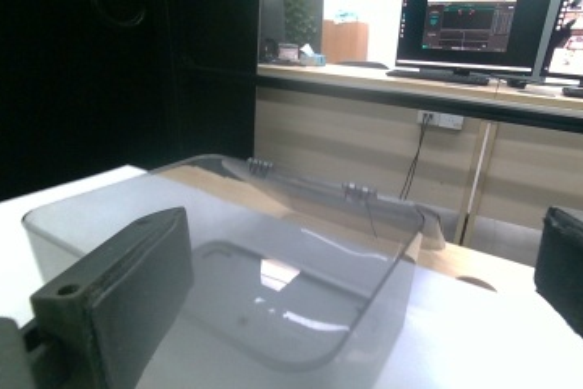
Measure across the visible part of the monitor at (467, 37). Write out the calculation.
True size ~ 58.6 cm
Edges: (399, 37), (540, 37)
Size in pixels = 540 - 399 = 141 px
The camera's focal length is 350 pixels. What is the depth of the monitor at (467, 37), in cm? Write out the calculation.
Depth = focal length * true size / size in pixels = 350 * 58.6 / 141 = 145.5 cm
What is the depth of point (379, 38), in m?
3.952
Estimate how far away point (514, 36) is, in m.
1.439
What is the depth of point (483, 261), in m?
0.418
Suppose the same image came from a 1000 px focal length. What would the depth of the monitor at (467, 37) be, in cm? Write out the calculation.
Depth = focal length * true size / size in pixels = 1000 * 58.6 / 141 = 415.6 cm
